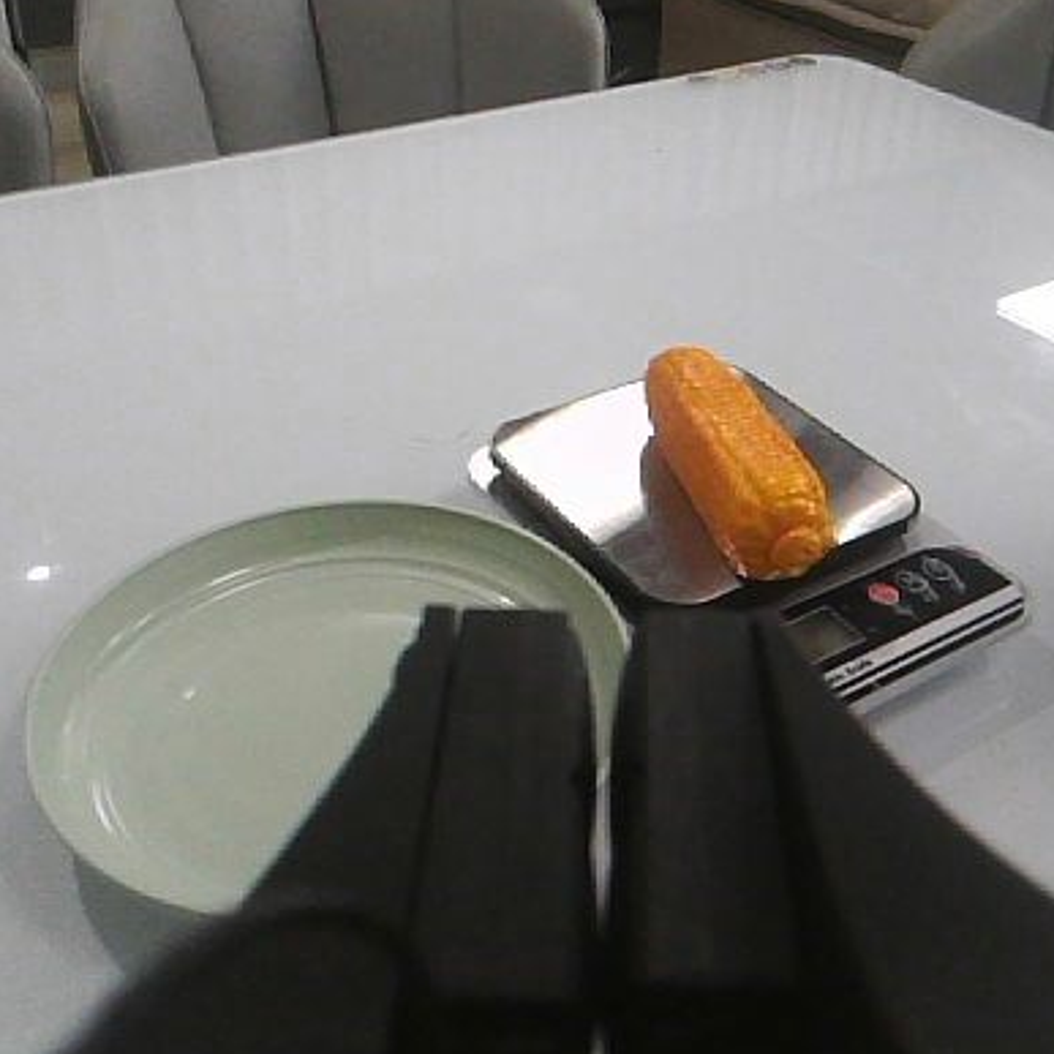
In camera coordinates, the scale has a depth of twenty inches.
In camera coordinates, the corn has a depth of nineteen inches.
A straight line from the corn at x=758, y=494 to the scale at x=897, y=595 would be three inches long.
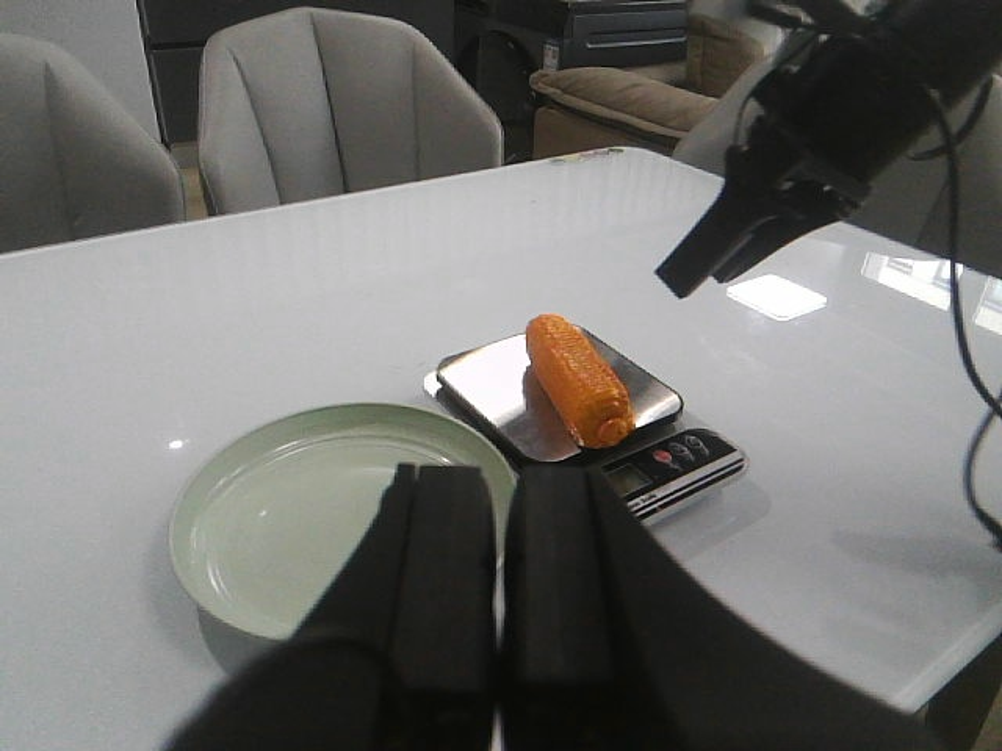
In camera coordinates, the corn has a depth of nineteen inches.
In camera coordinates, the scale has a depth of twenty inches.
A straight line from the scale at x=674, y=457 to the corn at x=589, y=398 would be three inches long.
